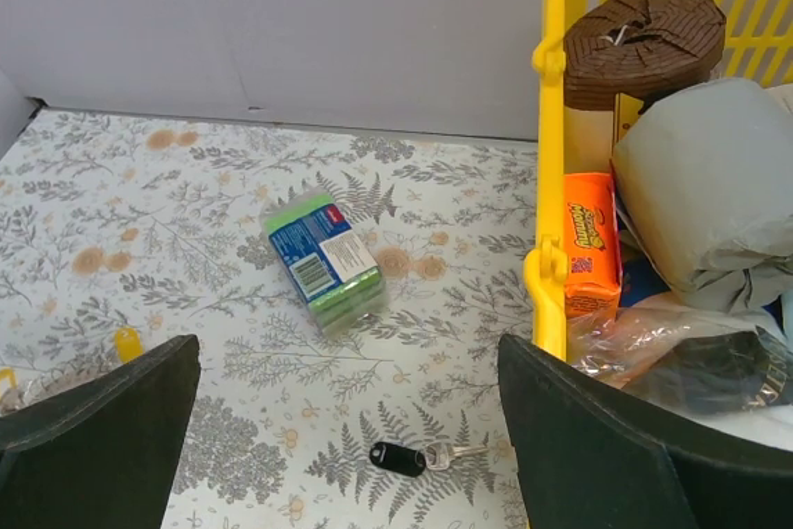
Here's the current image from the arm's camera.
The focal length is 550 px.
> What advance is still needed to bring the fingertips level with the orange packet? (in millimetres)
196 mm
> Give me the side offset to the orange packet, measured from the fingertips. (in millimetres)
right by 171 mm
